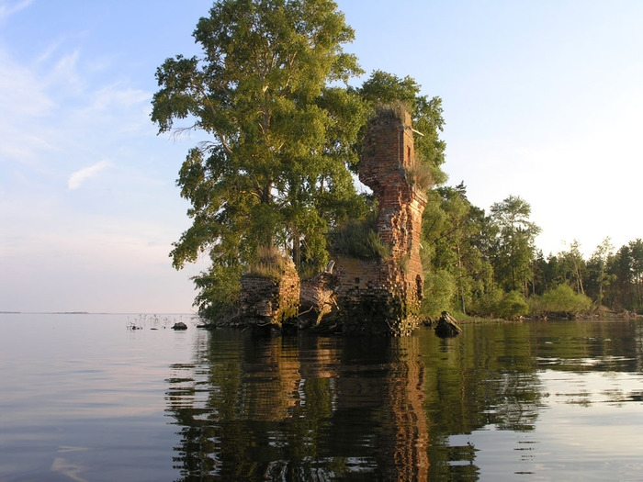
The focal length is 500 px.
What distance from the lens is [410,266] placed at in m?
16.3

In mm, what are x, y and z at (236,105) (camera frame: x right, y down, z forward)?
(-4168, -6668, 24547)

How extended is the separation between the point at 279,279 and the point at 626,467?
744 inches

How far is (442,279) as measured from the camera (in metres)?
27.5

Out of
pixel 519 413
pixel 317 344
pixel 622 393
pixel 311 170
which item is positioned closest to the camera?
pixel 519 413

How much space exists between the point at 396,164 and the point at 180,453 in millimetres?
13814

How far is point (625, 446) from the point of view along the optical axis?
3195 mm

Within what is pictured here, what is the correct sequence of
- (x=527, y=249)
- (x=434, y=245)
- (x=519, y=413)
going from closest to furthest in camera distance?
(x=519, y=413) < (x=434, y=245) < (x=527, y=249)

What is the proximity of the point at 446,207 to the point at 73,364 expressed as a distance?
3083 centimetres

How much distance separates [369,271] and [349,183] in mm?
9759

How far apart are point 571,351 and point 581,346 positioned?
1646 millimetres

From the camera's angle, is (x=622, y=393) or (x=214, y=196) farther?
(x=214, y=196)

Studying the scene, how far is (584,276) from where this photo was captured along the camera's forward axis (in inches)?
2987

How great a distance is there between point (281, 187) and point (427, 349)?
623 inches

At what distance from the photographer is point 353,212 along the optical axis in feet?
81.8

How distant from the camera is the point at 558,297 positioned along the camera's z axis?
53.1m

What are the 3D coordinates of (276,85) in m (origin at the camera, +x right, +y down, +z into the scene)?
(-2.24, -7.63, 24.61)

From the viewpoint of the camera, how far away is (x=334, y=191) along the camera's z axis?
2511 centimetres

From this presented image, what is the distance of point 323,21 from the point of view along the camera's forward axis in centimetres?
2597

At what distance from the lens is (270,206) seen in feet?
82.1

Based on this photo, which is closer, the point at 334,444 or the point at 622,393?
the point at 334,444

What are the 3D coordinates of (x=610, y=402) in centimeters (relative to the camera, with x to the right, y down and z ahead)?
(268, 150, 465)
